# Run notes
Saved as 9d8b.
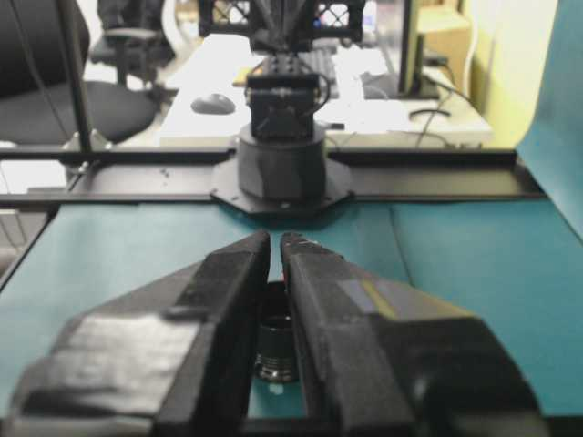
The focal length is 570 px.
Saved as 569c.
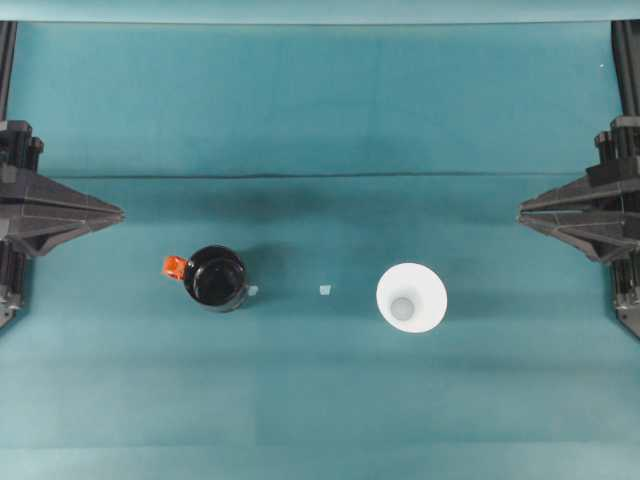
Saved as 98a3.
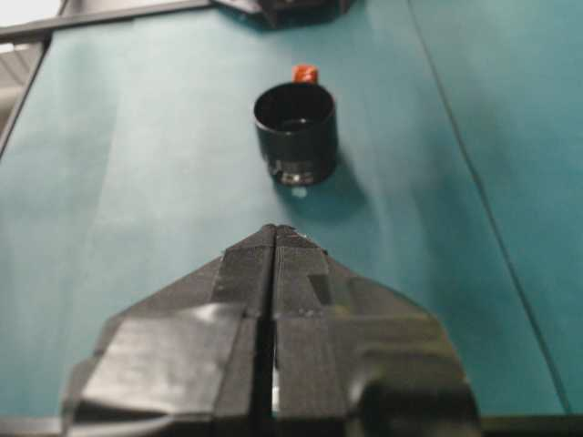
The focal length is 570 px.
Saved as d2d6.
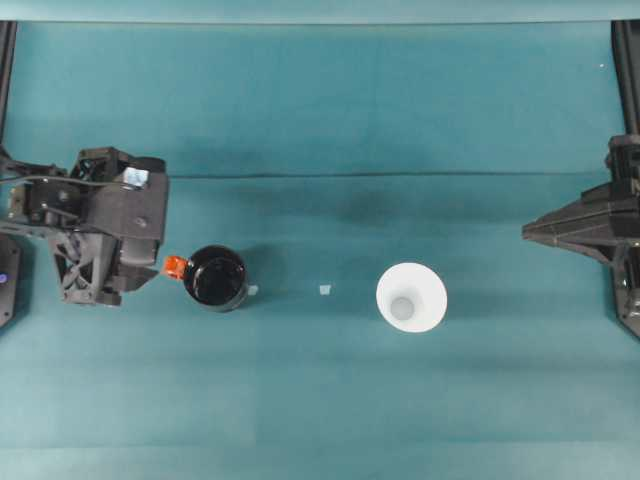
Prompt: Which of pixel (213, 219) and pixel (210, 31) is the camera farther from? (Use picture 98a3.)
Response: pixel (210, 31)

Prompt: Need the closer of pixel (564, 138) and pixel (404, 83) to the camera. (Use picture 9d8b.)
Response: pixel (564, 138)

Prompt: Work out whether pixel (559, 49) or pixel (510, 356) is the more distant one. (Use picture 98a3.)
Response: pixel (559, 49)

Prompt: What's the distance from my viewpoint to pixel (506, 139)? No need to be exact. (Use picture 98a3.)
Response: 52cm

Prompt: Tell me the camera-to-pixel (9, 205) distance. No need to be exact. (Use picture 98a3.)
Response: 53cm

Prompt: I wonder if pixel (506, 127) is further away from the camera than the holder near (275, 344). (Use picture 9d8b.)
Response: yes

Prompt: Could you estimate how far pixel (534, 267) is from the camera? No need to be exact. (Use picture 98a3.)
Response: 43cm

